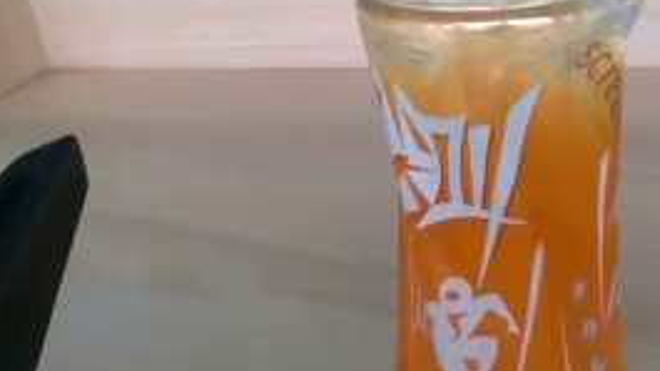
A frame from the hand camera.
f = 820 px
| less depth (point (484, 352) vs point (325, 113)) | Point (484, 352). |
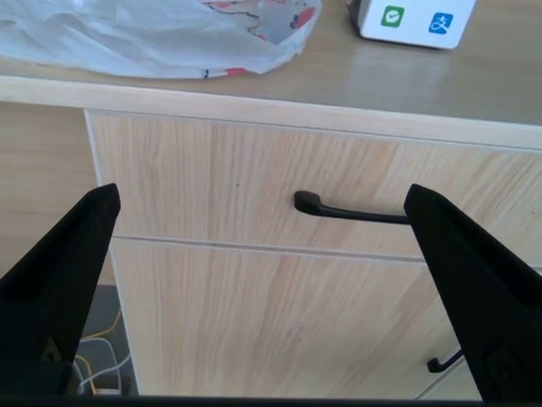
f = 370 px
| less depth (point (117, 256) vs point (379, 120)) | Point (379, 120). |
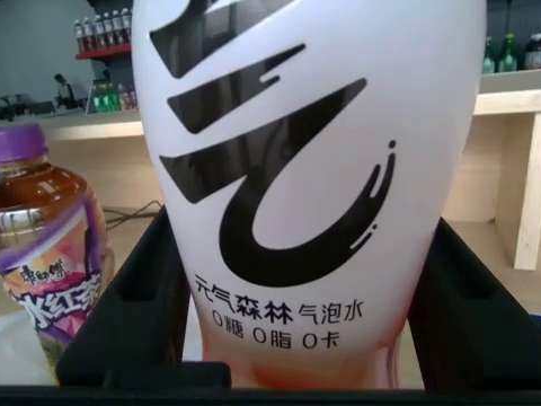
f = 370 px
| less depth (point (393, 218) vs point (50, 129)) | Point (393, 218). |
